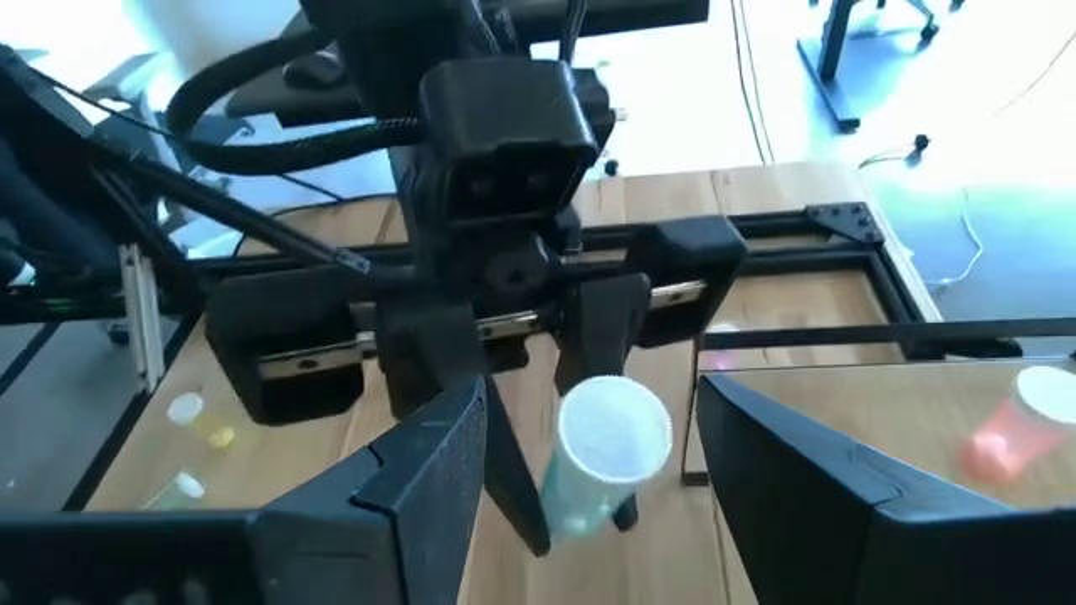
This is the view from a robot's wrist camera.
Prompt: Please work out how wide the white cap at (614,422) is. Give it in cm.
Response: Approx. 2.9 cm

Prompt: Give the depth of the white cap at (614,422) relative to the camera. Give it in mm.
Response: Approx. 133 mm

